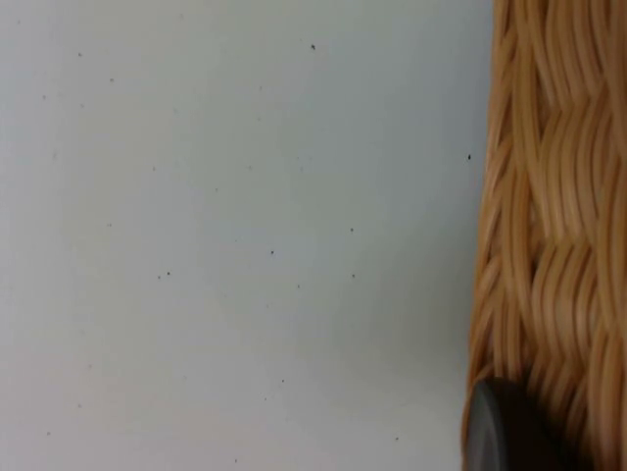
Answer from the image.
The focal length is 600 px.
From the camera, how far is the spot at pixel (269, 348), in inches? Round it.
Answer: It's 7 inches away.
From the camera, how far is the spot at pixel (247, 430), in inches? Round it.
Answer: It's 7 inches away.
From the camera, how far is the spot at pixel (27, 198), in inches? Round it.
Answer: It's 6 inches away.
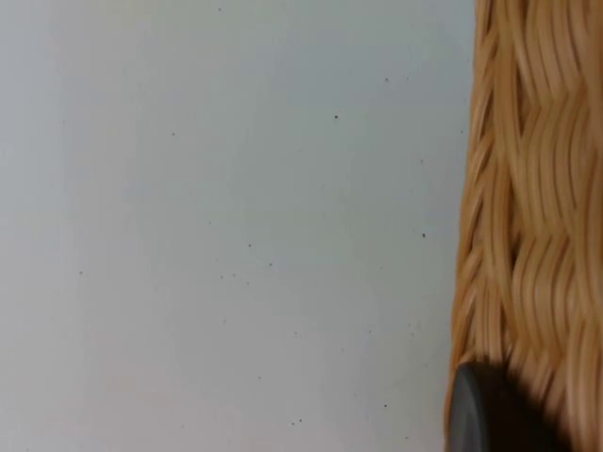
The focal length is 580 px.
From the camera, how far is the spot at pixel (191, 284), in inches? Round it.
Answer: It's 8 inches away.
From the camera, how far is the basket at pixel (537, 188), in inches? Round it.
Answer: It's 5 inches away.
From the camera, how far is the spot at pixel (40, 400), in inches? Round it.
Answer: It's 7 inches away.
